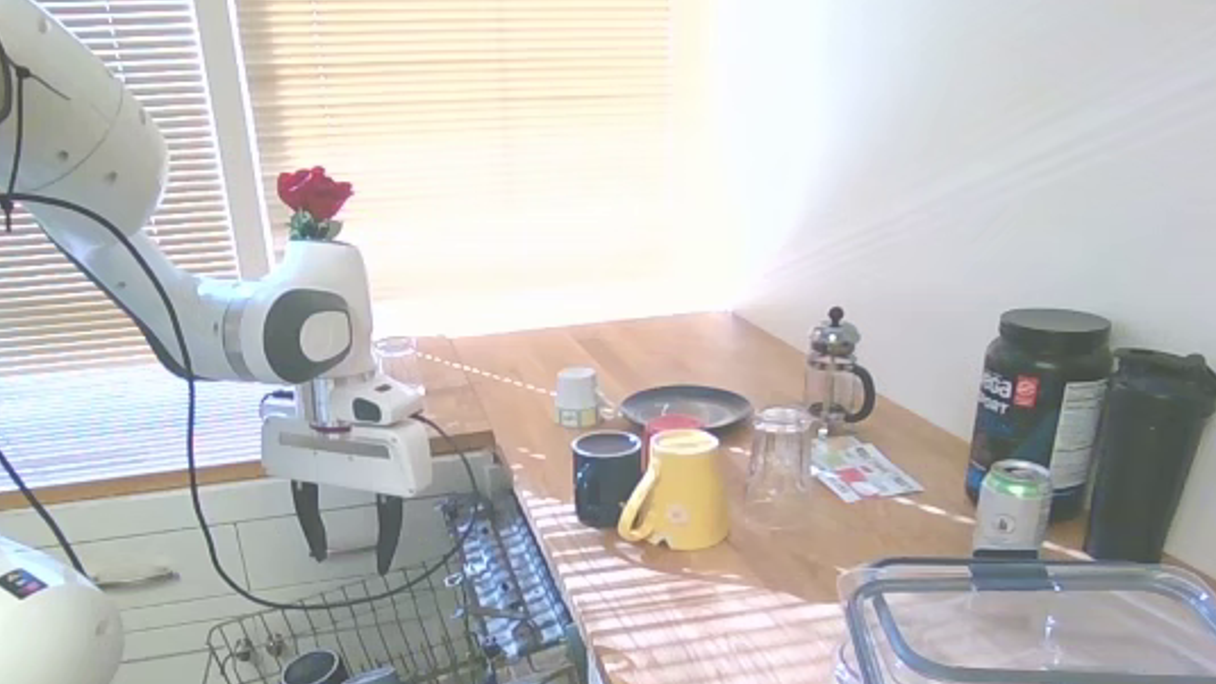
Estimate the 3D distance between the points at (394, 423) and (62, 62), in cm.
42.7
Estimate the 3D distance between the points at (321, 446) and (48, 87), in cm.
45.2
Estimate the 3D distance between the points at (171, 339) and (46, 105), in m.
0.289
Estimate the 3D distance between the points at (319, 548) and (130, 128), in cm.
51.4
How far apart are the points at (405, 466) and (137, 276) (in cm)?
29.8
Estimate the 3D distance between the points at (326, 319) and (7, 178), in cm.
28.5
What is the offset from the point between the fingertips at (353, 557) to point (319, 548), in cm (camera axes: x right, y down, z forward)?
-4.0, -0.9, 0.8
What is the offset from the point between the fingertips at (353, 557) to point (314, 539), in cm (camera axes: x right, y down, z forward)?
-4.3, -2.0, 0.2
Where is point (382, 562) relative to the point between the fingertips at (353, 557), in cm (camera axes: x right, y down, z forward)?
3.8, 0.2, -3.2
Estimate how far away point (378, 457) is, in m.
0.911
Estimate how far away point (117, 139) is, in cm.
59.2
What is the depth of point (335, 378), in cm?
88.4
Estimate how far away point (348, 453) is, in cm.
92.7
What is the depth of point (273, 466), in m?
0.978
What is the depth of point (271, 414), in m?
0.957
